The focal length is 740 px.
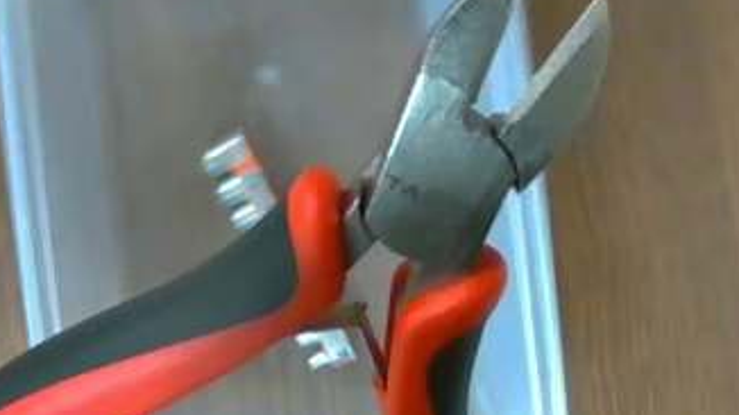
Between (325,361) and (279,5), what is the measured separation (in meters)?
0.18

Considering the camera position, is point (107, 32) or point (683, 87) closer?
point (107, 32)

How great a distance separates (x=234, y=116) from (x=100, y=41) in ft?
0.23

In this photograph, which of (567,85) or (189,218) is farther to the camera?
(189,218)

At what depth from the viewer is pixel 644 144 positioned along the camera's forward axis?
398mm

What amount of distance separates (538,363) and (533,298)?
0.03 metres

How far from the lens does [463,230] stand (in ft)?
0.28

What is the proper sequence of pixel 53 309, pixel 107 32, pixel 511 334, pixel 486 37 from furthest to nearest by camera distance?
1. pixel 107 32
2. pixel 511 334
3. pixel 53 309
4. pixel 486 37

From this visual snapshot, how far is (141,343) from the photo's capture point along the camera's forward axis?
0.09m

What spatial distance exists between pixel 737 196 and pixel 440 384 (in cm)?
38.1

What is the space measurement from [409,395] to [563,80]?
0.132ft

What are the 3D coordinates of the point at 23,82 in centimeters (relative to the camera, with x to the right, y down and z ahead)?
(-11.9, -4.3, 26.1)

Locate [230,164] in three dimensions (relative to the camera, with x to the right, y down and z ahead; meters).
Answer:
(-0.067, -0.021, 0.363)

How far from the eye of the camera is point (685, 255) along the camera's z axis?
399 mm

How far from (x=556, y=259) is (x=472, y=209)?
1.042 feet

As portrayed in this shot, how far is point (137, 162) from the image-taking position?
35.8 centimetres

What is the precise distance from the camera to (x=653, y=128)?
15.73 inches

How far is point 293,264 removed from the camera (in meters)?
0.09

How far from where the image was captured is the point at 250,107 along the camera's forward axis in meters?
0.37

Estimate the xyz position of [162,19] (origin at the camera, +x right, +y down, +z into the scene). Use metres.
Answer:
(-0.100, -0.091, 0.362)

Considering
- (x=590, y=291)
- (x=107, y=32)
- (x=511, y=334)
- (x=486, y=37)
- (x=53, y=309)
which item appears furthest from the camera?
(x=590, y=291)

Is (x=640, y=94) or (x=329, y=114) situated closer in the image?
(x=329, y=114)

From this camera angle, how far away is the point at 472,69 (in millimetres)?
83
